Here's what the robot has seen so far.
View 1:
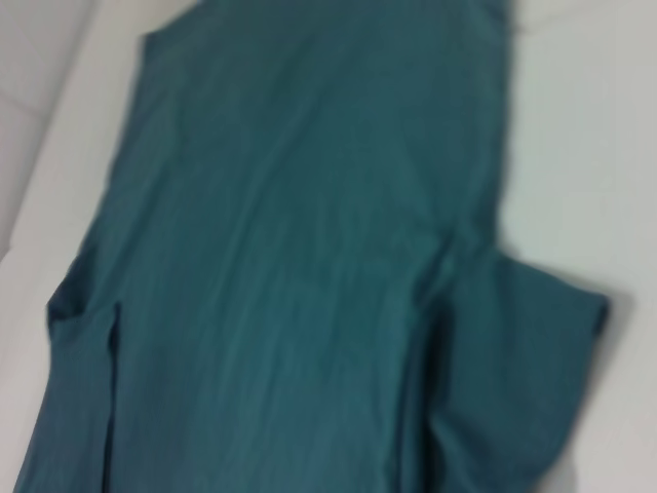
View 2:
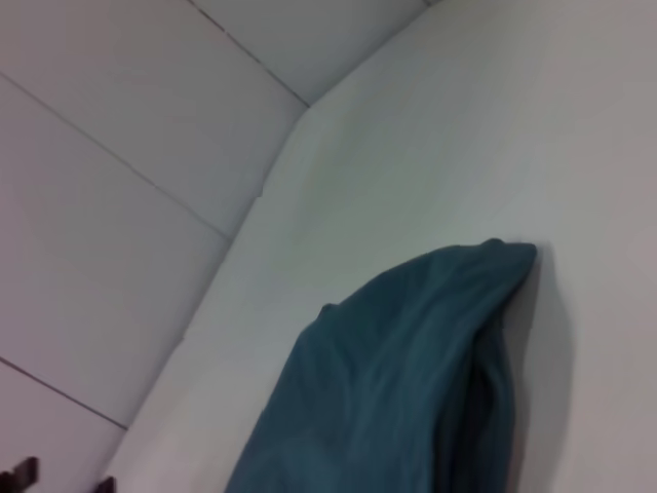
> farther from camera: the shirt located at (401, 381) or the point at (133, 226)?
Between the point at (133, 226) and the shirt located at (401, 381), the one that lies farther from the camera is the point at (133, 226).
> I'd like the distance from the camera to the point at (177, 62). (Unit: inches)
By my estimate, the point at (177, 62) is 48.0 inches from the camera.
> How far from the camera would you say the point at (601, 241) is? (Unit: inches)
From where the picture was taken, the point at (601, 241) is about 16.2 inches away.
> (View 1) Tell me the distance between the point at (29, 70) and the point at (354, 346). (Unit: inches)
The real-world distance between the point at (29, 70) and the point at (354, 346) is approximately 34.5 inches.
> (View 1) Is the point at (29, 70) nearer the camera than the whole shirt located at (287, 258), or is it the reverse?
Of the two, the point at (29, 70) and the whole shirt located at (287, 258), the one nearest the camera is the whole shirt located at (287, 258).
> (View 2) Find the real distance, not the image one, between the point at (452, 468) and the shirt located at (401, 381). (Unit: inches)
The point at (452, 468) and the shirt located at (401, 381) sit about 2.5 inches from each other.
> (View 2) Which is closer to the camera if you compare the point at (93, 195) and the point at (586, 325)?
Weighing the point at (93, 195) against the point at (586, 325) for camera distance, the nearer is the point at (586, 325).
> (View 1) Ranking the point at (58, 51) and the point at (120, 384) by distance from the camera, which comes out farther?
Between the point at (58, 51) and the point at (120, 384), the more distant from the lens is the point at (58, 51).
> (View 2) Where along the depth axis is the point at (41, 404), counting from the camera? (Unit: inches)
The depth at the point at (41, 404) is 35.9 inches.
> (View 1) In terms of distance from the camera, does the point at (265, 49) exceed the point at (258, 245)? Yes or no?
yes
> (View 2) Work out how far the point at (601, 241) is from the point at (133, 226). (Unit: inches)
The point at (133, 226) lies at a distance from the point at (601, 241) of about 33.3 inches.
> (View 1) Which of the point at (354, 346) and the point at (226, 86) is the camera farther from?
As for the point at (354, 346) and the point at (226, 86), the farther away is the point at (226, 86).
